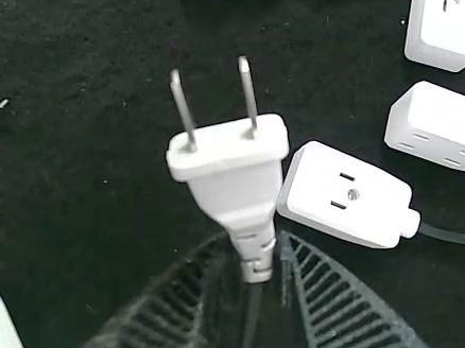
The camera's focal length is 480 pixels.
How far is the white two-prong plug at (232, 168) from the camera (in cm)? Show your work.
Real span: about 2.4 cm
Edge pixels: (168, 165), (282, 172)
Span in the image = sqrt((282 - 168)^2 + (172 - 165)^2) = 114 px
Distance from the camera = focal length * real span / span in the image = 480 * 2.4 / 114 = 10.1 cm
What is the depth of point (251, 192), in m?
0.108
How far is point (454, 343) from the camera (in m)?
0.204
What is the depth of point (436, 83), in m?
0.221
